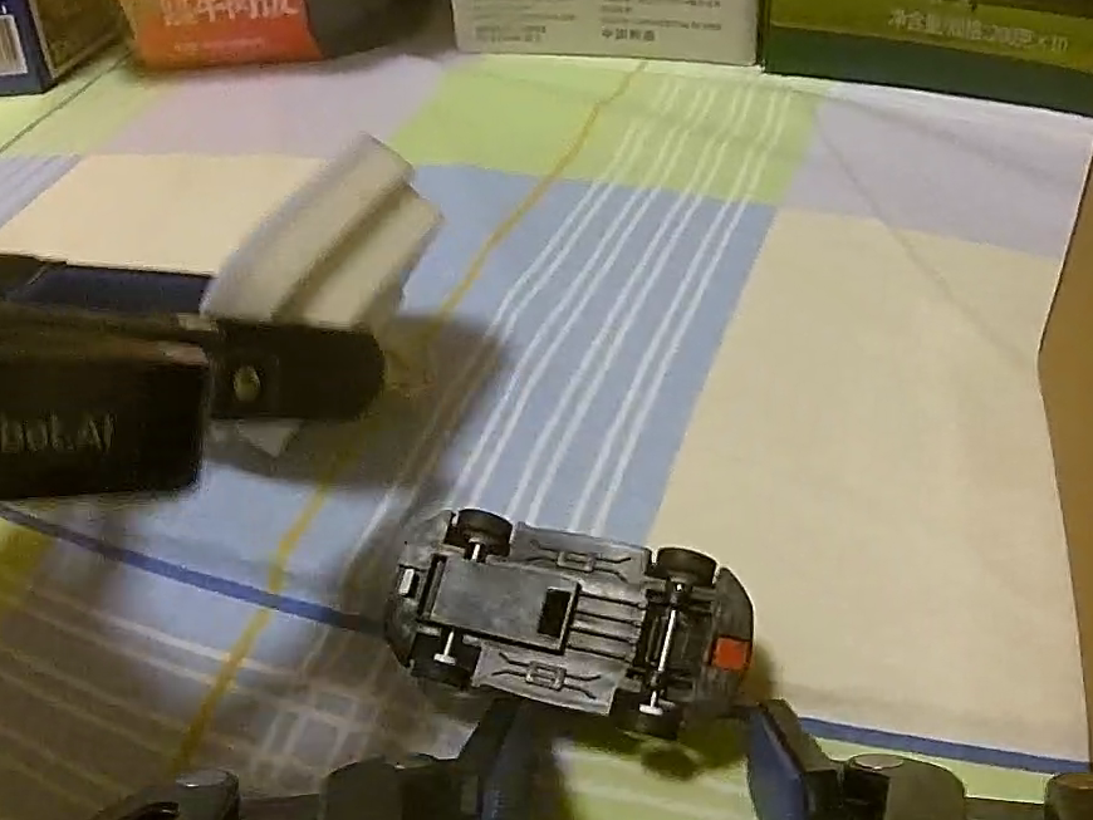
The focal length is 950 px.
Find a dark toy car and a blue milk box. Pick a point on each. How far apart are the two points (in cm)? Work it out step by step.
Dark toy car: at (547, 615), depth ≈ 13.8 cm
Blue milk box: at (1, 4), depth ≈ 35.6 cm
Gap across the image ≈ 41.4 cm
Depth gap = 35.6 − 13.8 = 21.8 cm
Total distance = √(gap across the image² + depth gap²) = √(41.4² + 21.8²) = 46.8 cm
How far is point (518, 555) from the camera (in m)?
0.14
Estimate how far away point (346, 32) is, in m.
0.37
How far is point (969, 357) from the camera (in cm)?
23.8
